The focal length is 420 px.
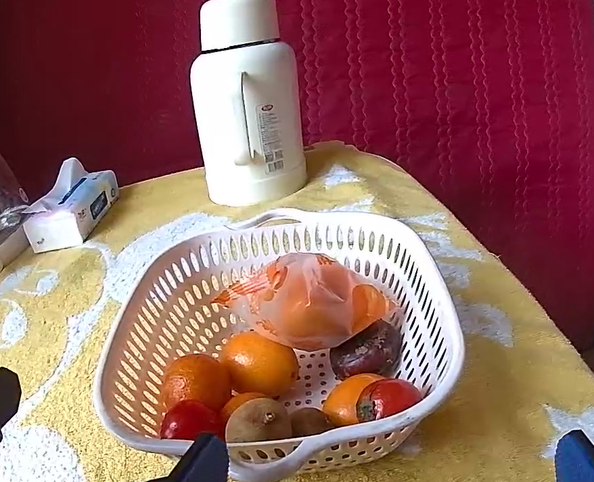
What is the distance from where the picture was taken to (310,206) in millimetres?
449

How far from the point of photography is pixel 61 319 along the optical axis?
0.34 m

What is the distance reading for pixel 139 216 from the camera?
1.672 feet

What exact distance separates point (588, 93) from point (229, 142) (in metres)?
1.00

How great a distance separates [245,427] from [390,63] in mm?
943

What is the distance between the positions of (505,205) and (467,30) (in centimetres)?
46.8

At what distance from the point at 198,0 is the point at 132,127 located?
34.6 cm

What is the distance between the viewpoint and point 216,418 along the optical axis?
0.18m

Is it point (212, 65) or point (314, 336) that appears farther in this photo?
point (212, 65)

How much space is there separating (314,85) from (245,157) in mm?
586

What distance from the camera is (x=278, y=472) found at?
0.12 meters

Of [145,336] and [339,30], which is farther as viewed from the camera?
[339,30]

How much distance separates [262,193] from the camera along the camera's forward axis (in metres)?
0.48

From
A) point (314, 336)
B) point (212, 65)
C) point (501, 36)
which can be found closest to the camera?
point (314, 336)

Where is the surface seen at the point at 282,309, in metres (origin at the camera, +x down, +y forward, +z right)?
(0.033, 0.199, -0.007)

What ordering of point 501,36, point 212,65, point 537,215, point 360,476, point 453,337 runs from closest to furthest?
point 453,337
point 360,476
point 212,65
point 501,36
point 537,215

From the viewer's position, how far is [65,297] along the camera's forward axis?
0.37 meters

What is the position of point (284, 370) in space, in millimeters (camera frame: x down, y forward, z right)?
(69, 217, -8)

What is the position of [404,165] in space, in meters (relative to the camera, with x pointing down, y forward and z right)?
(-0.185, 0.964, 0.250)

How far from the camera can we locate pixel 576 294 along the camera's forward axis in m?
1.02

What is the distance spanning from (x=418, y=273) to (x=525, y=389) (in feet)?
0.32

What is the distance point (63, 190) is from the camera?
512mm

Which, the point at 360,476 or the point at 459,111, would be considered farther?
the point at 459,111
